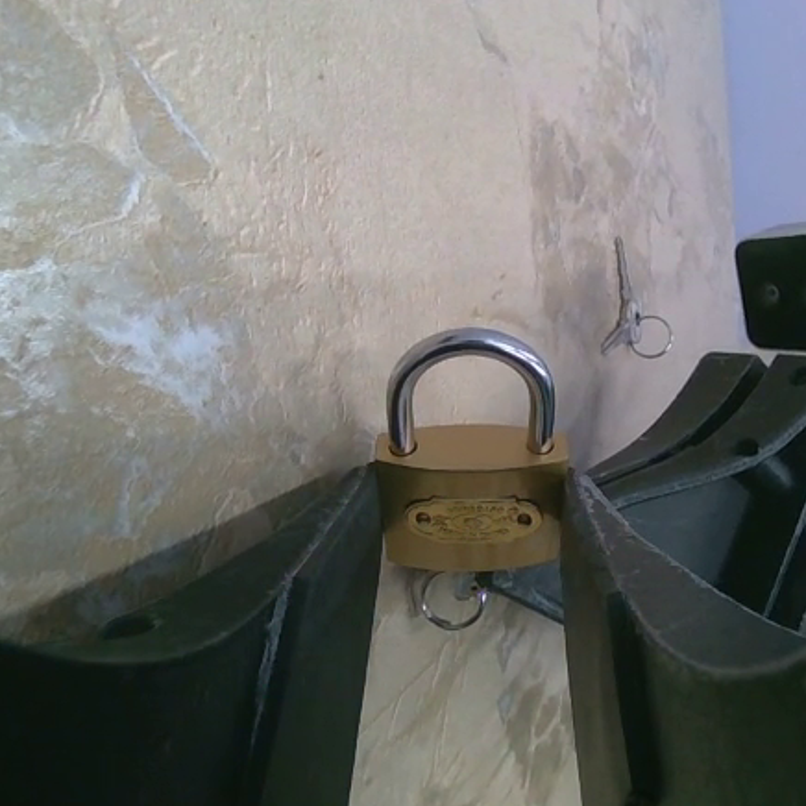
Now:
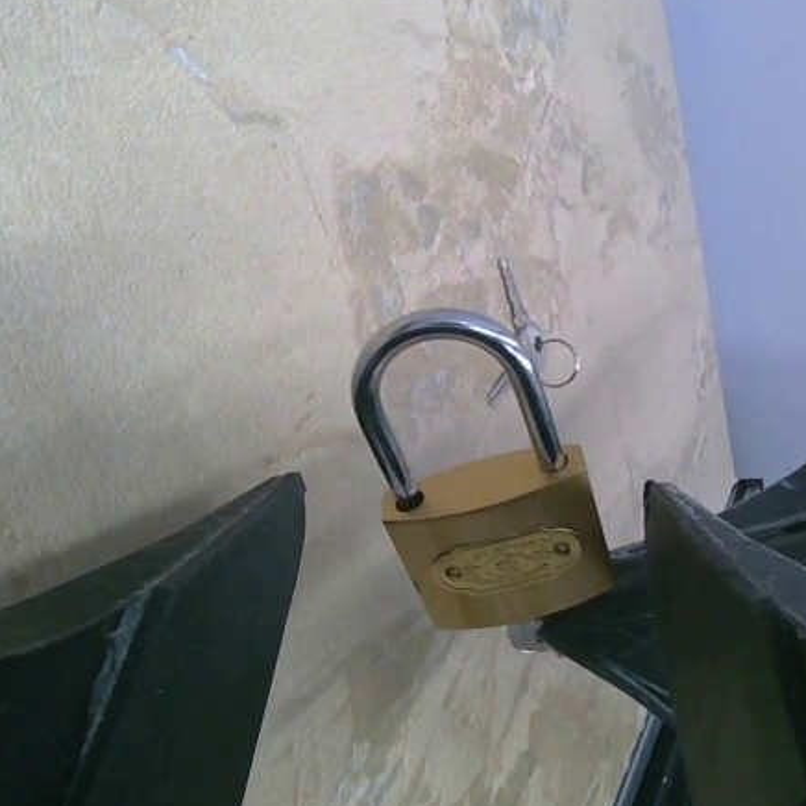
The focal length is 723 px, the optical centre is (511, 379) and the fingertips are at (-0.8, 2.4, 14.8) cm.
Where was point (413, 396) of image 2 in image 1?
[558, 318]
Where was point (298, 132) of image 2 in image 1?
[514, 72]
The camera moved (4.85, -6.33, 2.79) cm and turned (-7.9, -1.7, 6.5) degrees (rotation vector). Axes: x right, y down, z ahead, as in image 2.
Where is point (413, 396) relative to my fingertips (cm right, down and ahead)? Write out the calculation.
Same point in image 1: (558, 318)
Lens distortion: small
Without the rotation = (558, 318) rotated by (7.9, 1.7, -6.5) degrees = (568, 209)
Parallax in y = 209 - 396 = -187 px
Pixels from centre = 209 - 379 = -170 px
Depth = (focal length * move down - pixels from centre * move ahead) / parallax = (723 * (-6.33) - (-170) * 2.79) / (-187) = (-4576.59 - (-474.3)) / (-187) = -4102.29 / (-187) = 21.9 cm
Right of the camera = (x - centre x) * depth / focal length = (413 - 511) * 21.9 / 723 = -3.0 cm
Down from the camera = (y - centre y) * depth / focal length = (396 - 379) * 21.9 / 723 = 0.5 cm
Offset = (right, down, depth) - fingertips = (-3.0, 0.5, 21.9) - (-0.8, 2.4, 14.8) = (-2.2, -1.9, 7.1) cm
Between the fingers? no
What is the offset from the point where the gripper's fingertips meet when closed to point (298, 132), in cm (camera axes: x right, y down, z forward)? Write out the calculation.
Same point in image 1: (514, 72)
Lens distortion: small
Without the rotation = (514, 72) rotated by (7.9, 1.7, -6.5) degrees = (493, -53)
Parallax in x = 493 - 298 = 195 px
Pixels from centre = 493 - 511 = -18 px
Depth = (focal length * move right - pixels from centre * move ahead) / parallax = (723 * 4.85 - (-18) * 2.79) / 195 = (3506.55 - (-50.22)) / 195 = 3556.77 / 195 = 18.2 cm
Right of the camera = (x - centre x) * depth / focal length = (298 - 511) * 18.2 / 723 = -5.4 cm
Down from the camera = (y - centre y) * depth / focal length = (132 - 379) * 18.2 / 723 = -6.2 cm
Offset = (right, down, depth) - fingertips = (-5.4, -6.2, 18.2) - (-0.8, 2.4, 14.8) = (-4.6, -8.6, 3.4) cm
Between the fingers? no
